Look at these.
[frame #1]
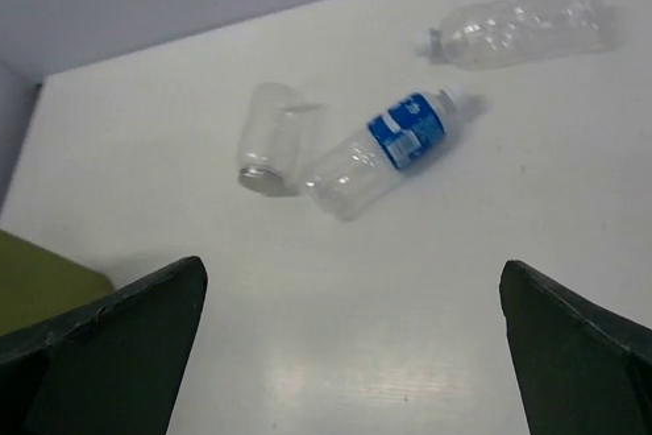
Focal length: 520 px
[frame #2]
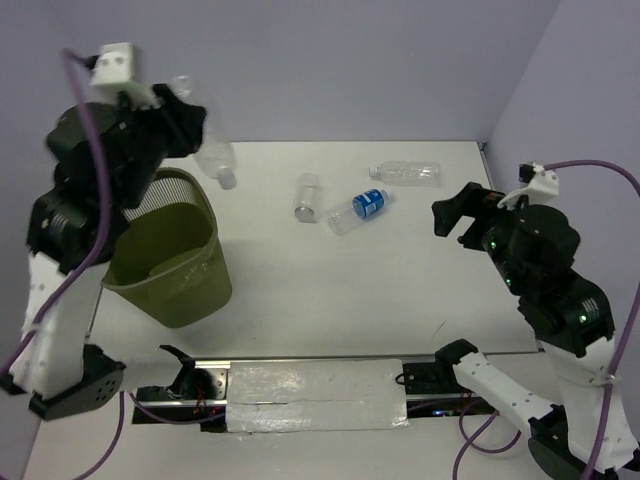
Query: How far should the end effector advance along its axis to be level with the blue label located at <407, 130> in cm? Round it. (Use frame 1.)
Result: Around 33cm.
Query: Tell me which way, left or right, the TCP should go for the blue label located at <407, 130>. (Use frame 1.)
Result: Right.
